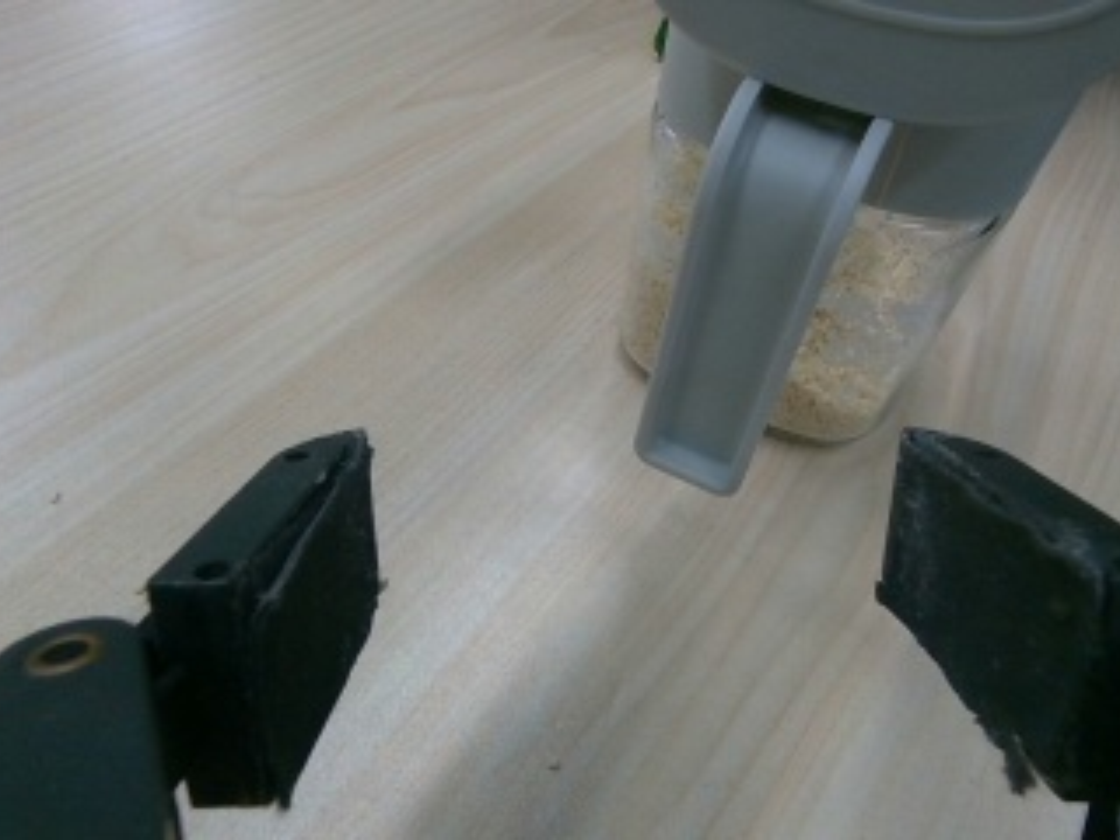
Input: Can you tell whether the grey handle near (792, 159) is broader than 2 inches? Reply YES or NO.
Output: NO
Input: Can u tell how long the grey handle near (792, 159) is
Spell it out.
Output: Three inches
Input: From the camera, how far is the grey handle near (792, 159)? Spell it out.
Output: Four inches
